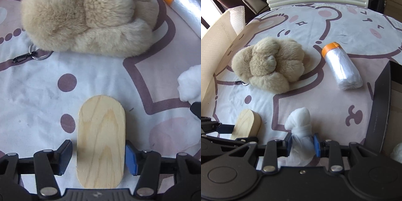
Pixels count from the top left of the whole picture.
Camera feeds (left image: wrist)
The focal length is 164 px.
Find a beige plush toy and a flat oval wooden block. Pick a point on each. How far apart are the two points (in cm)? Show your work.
Beige plush toy: at (89, 9), depth ≈ 12.5 cm
Flat oval wooden block: at (101, 141), depth ≈ 14.0 cm
Offset across the image ≈ 11.5 cm
Depth offset = 14.0 - 12.5 = 1.5 cm
Total distance = √(offset across the image² + depth offset²) = √(11.5² + 1.5²) = 11.6 cm
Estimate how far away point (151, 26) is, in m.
0.162
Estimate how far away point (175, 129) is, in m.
0.170
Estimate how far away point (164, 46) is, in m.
0.185
